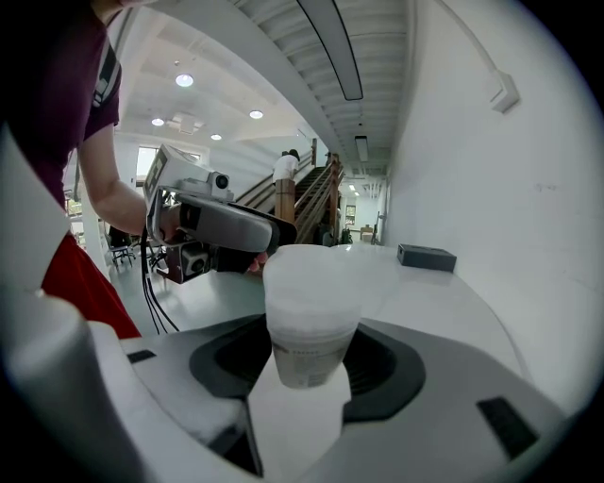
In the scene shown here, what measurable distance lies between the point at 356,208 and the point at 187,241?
4124 mm

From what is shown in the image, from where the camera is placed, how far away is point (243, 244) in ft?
0.305

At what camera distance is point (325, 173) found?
7.906 ft

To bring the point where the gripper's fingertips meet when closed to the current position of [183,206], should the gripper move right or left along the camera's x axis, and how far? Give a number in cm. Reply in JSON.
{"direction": "left", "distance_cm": 10.3}

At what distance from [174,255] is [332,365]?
7.16 inches

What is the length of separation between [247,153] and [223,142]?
54.3 cm

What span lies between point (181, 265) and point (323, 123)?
2613 mm

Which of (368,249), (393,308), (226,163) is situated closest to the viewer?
(393,308)

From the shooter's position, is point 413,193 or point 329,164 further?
point 329,164

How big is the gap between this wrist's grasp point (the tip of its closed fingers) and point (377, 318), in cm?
23.7

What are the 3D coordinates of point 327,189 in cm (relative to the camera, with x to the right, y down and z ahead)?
(44.8, -114.3, 268.2)

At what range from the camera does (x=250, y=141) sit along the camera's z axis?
2491mm

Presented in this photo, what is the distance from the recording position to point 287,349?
0.068m

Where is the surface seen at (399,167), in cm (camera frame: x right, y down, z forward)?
(139.1, -116.0, 169.1)

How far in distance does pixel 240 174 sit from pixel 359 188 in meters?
3.061

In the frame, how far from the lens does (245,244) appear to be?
94 millimetres

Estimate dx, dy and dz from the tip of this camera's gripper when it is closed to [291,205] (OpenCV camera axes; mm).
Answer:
(-128, -478, 1307)

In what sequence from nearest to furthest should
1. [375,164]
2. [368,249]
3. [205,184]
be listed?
[205,184], [368,249], [375,164]

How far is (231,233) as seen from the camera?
0.295 feet

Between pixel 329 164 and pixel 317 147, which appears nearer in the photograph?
pixel 329 164

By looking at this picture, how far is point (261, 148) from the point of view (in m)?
2.749

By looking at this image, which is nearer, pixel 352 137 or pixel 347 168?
pixel 352 137

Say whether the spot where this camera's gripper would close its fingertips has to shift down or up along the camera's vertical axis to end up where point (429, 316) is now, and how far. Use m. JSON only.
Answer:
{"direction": "down", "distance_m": 0.103}

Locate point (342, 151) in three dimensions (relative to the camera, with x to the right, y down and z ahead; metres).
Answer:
(0.873, -2.211, 2.875)

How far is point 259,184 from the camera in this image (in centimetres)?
276.8

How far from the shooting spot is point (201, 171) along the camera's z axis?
5.33 inches

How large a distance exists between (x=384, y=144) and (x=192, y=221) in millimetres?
3612
